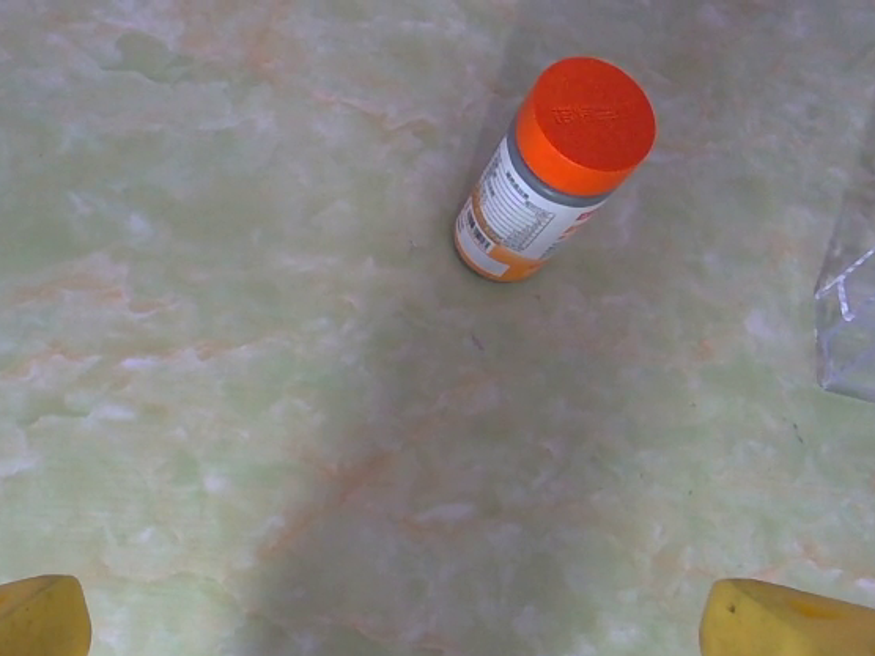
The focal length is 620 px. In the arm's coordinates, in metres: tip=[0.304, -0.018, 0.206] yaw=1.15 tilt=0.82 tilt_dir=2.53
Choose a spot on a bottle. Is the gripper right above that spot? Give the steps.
Bottle: at (557, 172)
Spot straight below the gripper: (310, 565)
Error right in the image ≈ 0.081 m
Error up in the image ≈ 0.145 m
Image right, in the arm's axes = (cos(yaw), sin(yaw)) = (cos(1.15), sin(1.15)) = (0.408, 0.913)
Image up, in the arm's axes = (-sin(yaw), cos(yaw)) = (-0.913, 0.408)
Move = error right × image right + error up × image up = 0.081 × (0.408, 0.913) + 0.145 × (-0.913, 0.408) = (-0.099, 0.133) m
New position = tip + move = (0.304, -0.018) + (-0.099, 0.133) = (0.205, 0.115) m
Distance to move = √((-0.099)² + 0.133²) = 0.166 m
Lined up (within 0.02 m)? 0.166 ≥ 0.02, so no
